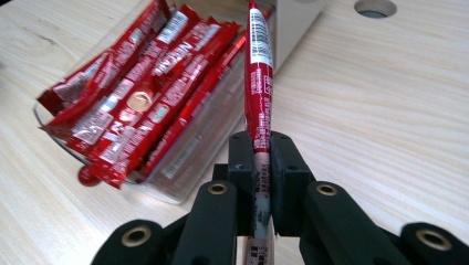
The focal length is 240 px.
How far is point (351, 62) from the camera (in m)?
0.25
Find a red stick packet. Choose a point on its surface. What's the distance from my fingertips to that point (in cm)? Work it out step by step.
Where the fingertips would meet: at (253, 146), depth ≈ 11.2 cm
Red stick packet: at (123, 53), depth ≈ 18.7 cm
Forward = object depth - fingertip depth = 18.7 - 11.2 = 7.5 cm
Right of the fingertips ≈ -9.5 cm
Down from the fingertips ≈ -6.8 cm
Total distance = sqrt(forward^2 + right^2 + down^2) = sqrt(7.5^2 + (-9.5)^2 + (-6.8)^2) = 13.9 cm
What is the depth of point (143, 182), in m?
0.14
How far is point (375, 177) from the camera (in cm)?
18.3
